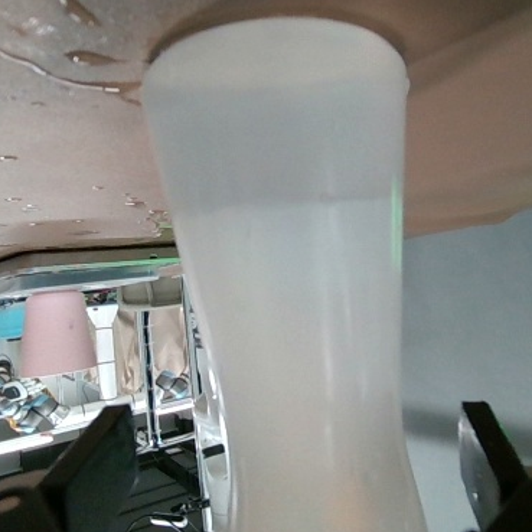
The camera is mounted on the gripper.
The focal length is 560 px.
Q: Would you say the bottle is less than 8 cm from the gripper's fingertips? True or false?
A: True.
